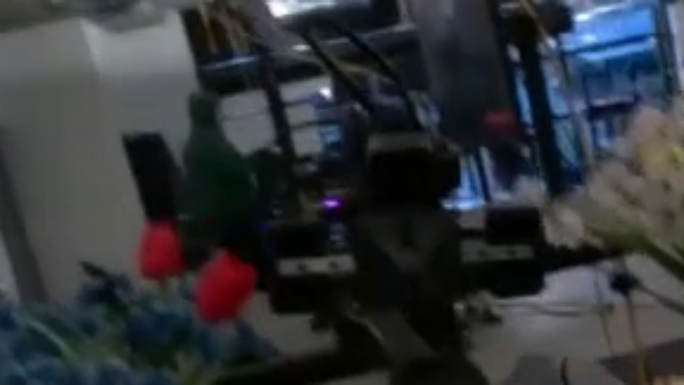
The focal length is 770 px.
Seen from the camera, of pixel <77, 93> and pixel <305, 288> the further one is pixel <77, 93>.
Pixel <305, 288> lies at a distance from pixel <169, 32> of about 5.47 metres.
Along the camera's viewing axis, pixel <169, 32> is 5.76 metres out.
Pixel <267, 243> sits 0.53 metres from the camera.
